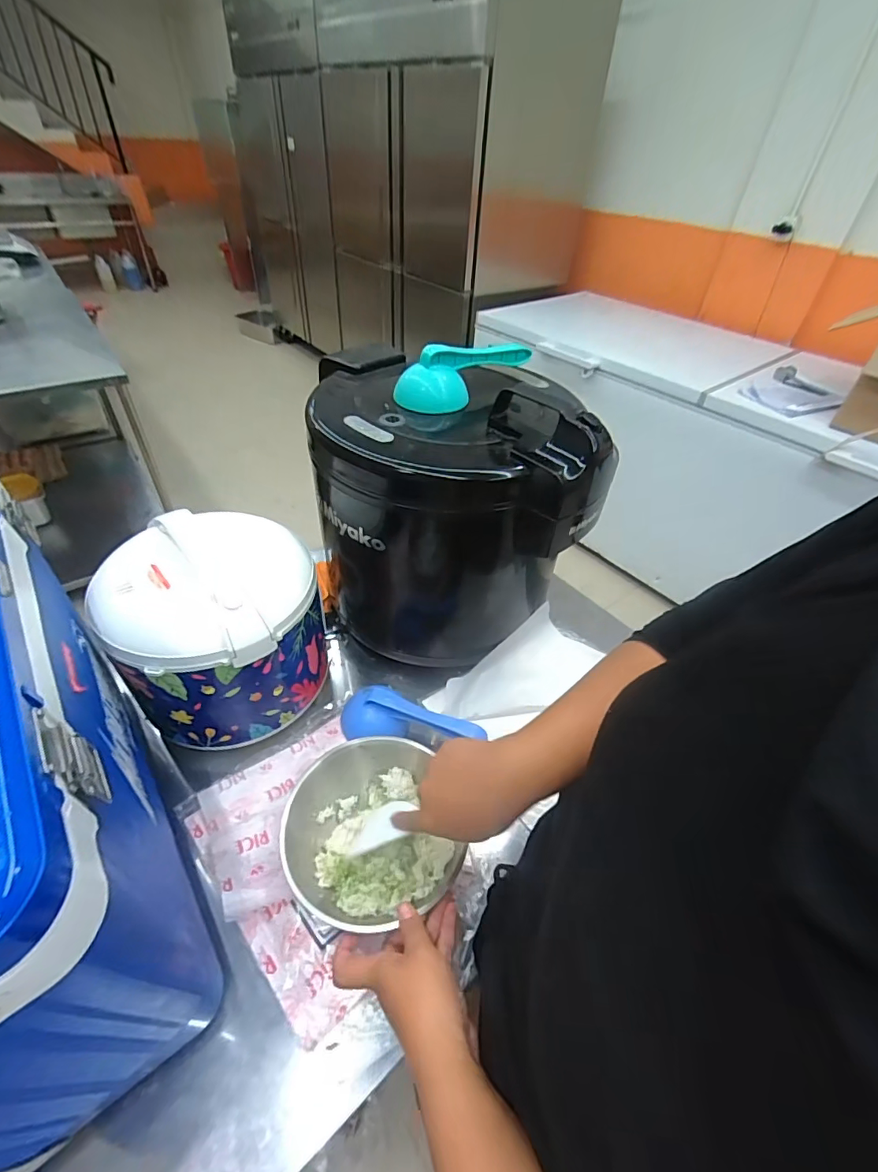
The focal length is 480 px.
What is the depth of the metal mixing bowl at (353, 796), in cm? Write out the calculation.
Edges: (372, 738), (372, 935)
Physical size ≈ 21.6 cm
Apparent size = 935 - 738 = 197 px
Depth = focal length · physical size / apparent size = 480 · 21.6 / 197 = 52.6 cm
